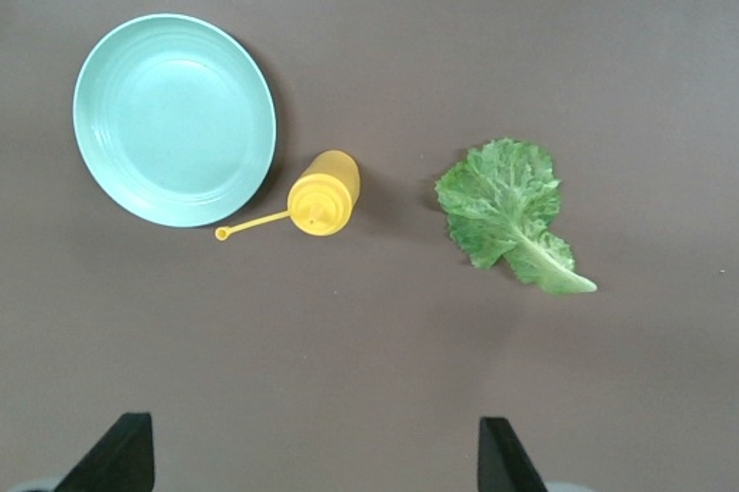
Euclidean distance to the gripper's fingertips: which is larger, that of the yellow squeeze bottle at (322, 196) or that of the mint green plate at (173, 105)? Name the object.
the mint green plate
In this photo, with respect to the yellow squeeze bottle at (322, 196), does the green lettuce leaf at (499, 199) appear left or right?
right
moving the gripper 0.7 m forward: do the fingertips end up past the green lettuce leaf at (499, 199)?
yes
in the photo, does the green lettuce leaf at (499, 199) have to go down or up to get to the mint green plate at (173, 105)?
up
